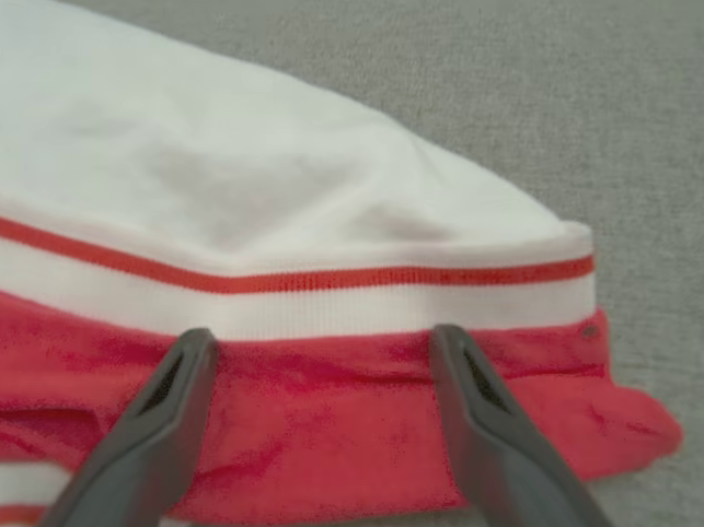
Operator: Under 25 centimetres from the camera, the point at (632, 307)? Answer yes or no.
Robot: yes
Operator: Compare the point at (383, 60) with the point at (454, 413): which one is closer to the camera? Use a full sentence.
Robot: Looking at the point at (383, 60) and the point at (454, 413), the camera sits closer to the point at (454, 413).
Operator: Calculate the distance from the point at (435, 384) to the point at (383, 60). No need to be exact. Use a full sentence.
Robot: Between the point at (435, 384) and the point at (383, 60), the distance is 13 centimetres.
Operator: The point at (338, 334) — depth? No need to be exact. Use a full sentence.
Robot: The point at (338, 334) is at a depth of 11 centimetres.
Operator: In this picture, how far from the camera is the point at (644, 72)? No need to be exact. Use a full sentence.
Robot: From the lens, the point at (644, 72) is about 18 centimetres away.
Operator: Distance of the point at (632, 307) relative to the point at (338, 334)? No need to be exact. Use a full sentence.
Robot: In the real scene, the point at (338, 334) and the point at (632, 307) are separated by 6 centimetres, point to point.
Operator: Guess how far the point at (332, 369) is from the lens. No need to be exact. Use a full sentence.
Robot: Seen from the camera, the point at (332, 369) lies at a depth of 11 centimetres.
